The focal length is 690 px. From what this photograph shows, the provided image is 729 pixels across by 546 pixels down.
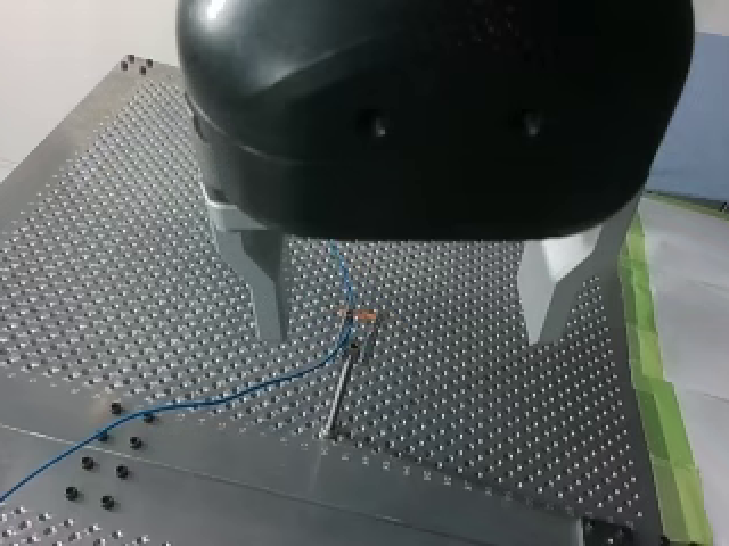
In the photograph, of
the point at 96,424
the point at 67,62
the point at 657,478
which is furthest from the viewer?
the point at 67,62

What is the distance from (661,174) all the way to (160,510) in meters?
0.98

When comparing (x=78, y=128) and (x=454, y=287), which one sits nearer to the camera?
(x=454, y=287)

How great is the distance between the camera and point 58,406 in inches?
24.66

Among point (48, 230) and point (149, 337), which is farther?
point (48, 230)

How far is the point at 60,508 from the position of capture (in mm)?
555

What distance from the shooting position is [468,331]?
32.11 inches

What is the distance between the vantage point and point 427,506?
0.63 m

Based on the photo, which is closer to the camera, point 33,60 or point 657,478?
point 657,478

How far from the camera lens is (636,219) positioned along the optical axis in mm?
1084

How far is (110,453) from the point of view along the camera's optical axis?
0.60 m

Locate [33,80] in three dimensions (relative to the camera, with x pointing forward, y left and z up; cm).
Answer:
(174.5, 82.9, 48.1)

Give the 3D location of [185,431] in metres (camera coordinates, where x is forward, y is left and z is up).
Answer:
(0.634, 0.165, -0.146)

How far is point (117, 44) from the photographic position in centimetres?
165.4

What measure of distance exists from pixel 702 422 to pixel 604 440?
5.51 inches

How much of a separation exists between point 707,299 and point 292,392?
623 mm

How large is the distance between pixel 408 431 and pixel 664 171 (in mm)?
758

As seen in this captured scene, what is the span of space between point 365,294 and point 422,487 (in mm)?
259

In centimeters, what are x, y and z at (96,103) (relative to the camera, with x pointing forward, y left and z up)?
(101.6, 39.0, 24.7)

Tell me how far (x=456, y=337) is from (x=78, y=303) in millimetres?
416

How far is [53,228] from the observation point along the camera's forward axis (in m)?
0.80

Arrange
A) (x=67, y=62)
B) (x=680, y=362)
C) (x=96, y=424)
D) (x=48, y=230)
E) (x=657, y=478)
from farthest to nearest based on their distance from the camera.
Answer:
1. (x=67, y=62)
2. (x=680, y=362)
3. (x=48, y=230)
4. (x=657, y=478)
5. (x=96, y=424)

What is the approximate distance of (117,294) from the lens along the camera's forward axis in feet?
2.44
